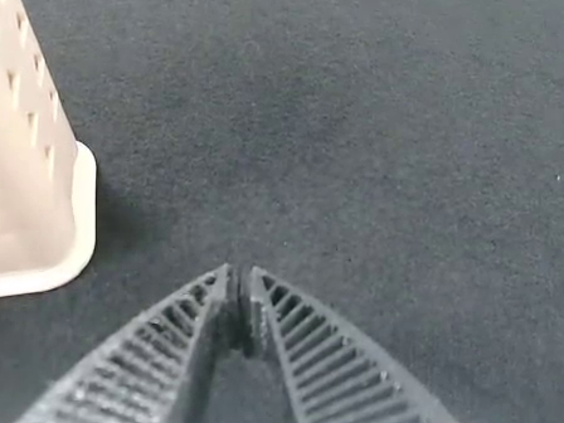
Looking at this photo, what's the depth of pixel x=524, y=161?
About 238 mm.

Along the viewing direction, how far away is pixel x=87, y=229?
About 208 mm.

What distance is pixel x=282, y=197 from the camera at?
About 229 mm.

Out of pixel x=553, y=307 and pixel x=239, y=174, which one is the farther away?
Pixel x=239, y=174.

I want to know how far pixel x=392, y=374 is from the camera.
About 98 mm.

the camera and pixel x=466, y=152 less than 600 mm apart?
Yes.

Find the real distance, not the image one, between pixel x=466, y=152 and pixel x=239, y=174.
About 96 mm.

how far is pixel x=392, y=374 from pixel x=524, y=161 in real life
About 170 mm.

